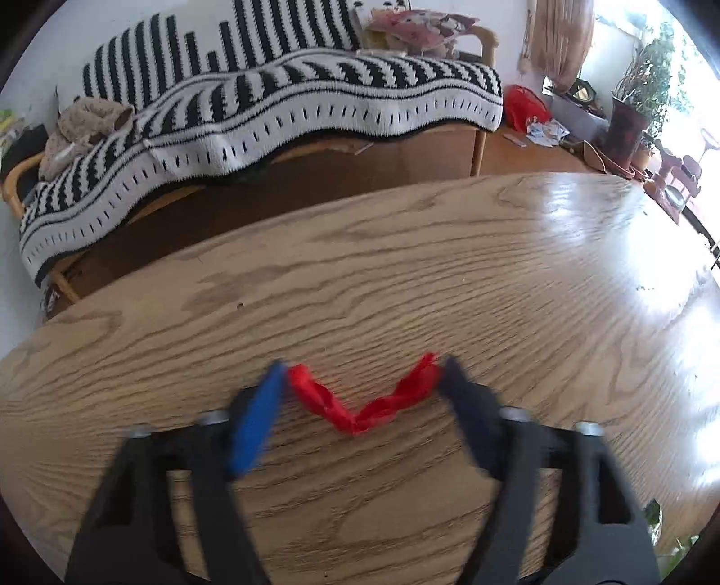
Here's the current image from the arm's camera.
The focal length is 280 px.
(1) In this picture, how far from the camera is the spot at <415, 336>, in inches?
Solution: around 5.4 in
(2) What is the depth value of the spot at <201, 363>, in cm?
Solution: around 12.8 cm
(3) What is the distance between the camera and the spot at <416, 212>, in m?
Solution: around 0.194 m
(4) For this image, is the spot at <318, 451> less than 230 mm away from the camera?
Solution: yes
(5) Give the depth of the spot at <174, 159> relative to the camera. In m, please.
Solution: around 0.458 m
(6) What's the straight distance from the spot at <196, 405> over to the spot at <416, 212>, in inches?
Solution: around 7.4 in
